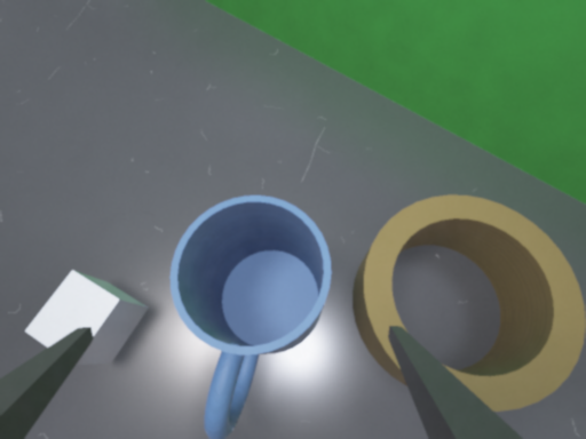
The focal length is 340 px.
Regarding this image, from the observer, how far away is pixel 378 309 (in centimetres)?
16.4

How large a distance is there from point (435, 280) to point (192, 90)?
235 mm

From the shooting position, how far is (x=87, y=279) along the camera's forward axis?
0.188 m

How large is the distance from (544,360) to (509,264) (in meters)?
0.054

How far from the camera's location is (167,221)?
0.781 ft

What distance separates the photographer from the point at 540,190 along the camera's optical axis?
235mm

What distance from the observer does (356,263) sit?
221 millimetres

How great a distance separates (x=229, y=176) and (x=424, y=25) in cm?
48.0

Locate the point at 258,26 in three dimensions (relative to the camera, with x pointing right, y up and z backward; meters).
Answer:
(-0.083, 0.456, -0.802)

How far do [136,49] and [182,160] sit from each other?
0.127 metres

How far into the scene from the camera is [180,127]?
26.7cm

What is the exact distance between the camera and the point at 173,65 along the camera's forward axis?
0.291 meters

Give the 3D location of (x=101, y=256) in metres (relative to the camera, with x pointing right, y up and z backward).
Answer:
(-0.130, -0.025, -0.231)

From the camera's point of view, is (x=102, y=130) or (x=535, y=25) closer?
(x=102, y=130)

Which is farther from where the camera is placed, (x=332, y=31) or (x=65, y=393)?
(x=332, y=31)

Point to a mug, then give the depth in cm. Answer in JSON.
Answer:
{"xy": [248, 292], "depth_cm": 21.4}

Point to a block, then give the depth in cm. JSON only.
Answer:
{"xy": [88, 311], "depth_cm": 18.2}

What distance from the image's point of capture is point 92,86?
286 mm

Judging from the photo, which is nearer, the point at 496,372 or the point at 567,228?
the point at 496,372
